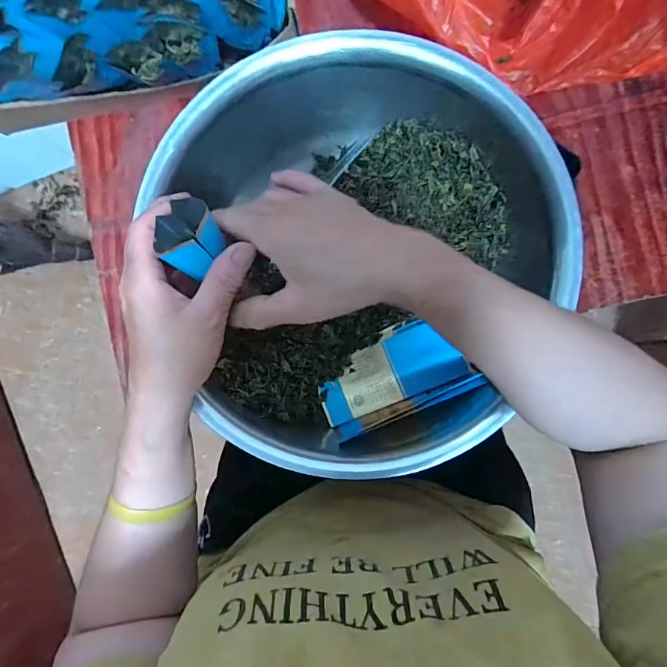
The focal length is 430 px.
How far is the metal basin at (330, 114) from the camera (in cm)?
36.4
